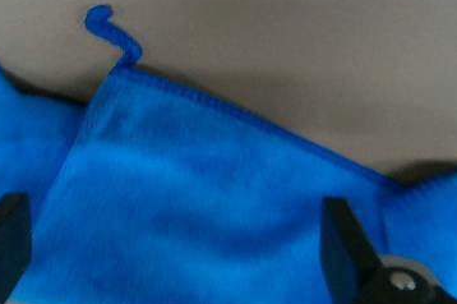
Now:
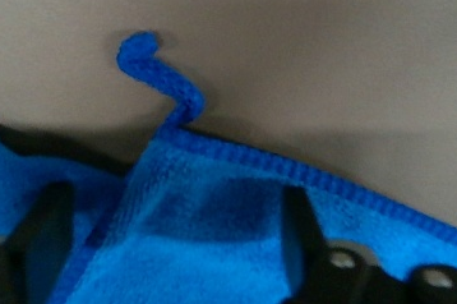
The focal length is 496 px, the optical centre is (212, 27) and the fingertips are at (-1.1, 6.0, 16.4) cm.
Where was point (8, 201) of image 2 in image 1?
[12, 118]
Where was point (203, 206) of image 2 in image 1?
[140, 120]
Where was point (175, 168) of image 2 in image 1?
[120, 90]
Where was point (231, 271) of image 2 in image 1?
[161, 171]
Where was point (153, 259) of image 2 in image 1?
[108, 164]
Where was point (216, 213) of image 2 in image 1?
[149, 126]
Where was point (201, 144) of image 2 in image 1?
[137, 76]
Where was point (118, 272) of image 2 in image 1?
[84, 174]
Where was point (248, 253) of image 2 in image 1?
[171, 156]
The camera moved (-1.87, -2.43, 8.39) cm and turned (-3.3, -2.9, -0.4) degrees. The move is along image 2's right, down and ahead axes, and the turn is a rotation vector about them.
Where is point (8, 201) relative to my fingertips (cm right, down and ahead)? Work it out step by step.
Same point in image 1: (12, 118)
Lens distortion: small
Without the rotation = (12, 118) rotated by (3.3, 2.9, 0.4) degrees = (42, 86)
Shift in y = 86 - 201 = -115 px
Pixels from centre = 86 - 27 = 59 px
Depth = (focal length · move down - pixels from centre · move ahead) / shift = (496 · (-2.43) - 59 · 8.39) / (-115) = (-1205.28 - 495.01) / (-115) = -1700.29 / (-115) = 14.8 cm
Right of the camera = (x - centre x) · depth / focal length = (8 - 212) · 14.8 / 496 = -6.1 cm
Down from the camera = (y - centre y) · depth / focal length = (201 - 27) · 14.8 / 496 = 5.2 cm
From the fingertips = (right, down, depth) - fingertips = (-6.1, 5.2, 14.8) - (-1.1, 6.0, 16.4) = (-5.0, -0.8, -1.6) cm
Between the fingers? no
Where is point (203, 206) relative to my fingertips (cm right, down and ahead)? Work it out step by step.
Same point in image 1: (140, 120)
Lens distortion: small
Without the rotation = (140, 120) rotated by (3.3, 2.9, 0.4) degrees = (165, 90)
Shift in y = 90 - 206 = -116 px
Pixels from centre = 90 - 27 = 63 px
Depth = (focal length · move down - pixels from centre · move ahead) / shift = (496 · (-2.43) - 63 · 8.39) / (-116) = (-1205.28 - 528.57) / (-116) = -1733.85 / (-116) = 14.9 cm
Right of the camera = (x - centre x) · depth / focal length = (203 - 212) · 14.9 / 496 = -0.3 cm
Down from the camera = (y - centre y) · depth / focal length = (206 - 27) · 14.9 / 496 = 5.4 cm
From the fingertips = (right, down, depth) - fingertips = (-0.3, 5.4, 14.9) - (-1.1, 6.0, 16.4) = (0.8, -0.6, -1.5) cm
Between the fingers? yes
